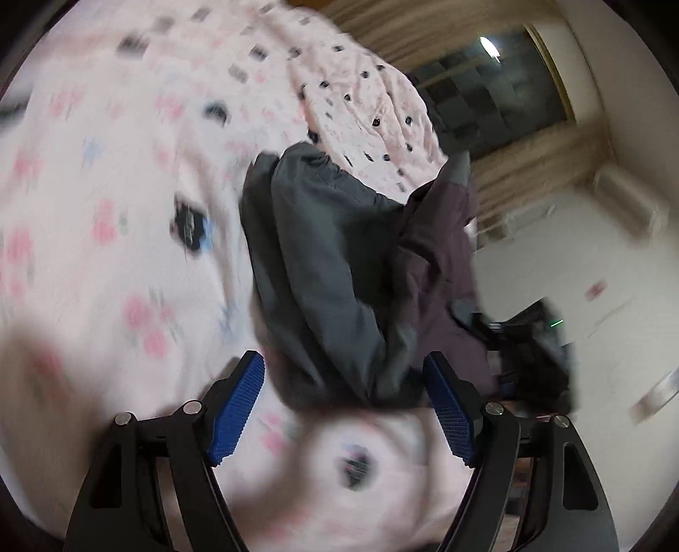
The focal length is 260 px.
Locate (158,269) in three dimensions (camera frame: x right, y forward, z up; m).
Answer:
(-0.077, 0.090, 0.007)

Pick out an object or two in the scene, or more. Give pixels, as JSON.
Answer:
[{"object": "curtained dark window", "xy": [501, 94]}, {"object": "pink bedspread", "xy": [106, 178]}]

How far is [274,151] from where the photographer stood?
21.8cm

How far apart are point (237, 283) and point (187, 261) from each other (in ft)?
0.094

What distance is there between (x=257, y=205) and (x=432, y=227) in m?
0.105

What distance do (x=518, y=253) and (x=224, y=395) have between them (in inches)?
89.33

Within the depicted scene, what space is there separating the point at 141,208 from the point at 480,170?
2275 mm

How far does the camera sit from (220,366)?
100 millimetres

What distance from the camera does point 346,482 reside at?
0.121m

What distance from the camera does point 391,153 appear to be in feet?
2.283

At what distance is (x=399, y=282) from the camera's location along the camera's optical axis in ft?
0.451

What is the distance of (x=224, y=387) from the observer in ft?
0.263

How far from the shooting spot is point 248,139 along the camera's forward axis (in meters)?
0.189

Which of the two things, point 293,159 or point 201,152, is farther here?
point 293,159

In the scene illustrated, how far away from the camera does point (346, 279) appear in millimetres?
132

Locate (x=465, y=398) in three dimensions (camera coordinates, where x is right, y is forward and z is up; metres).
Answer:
(0.043, 0.076, -0.039)

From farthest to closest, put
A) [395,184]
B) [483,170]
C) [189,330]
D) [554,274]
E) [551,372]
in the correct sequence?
[483,170], [554,274], [395,184], [551,372], [189,330]

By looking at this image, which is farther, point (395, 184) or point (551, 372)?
point (395, 184)
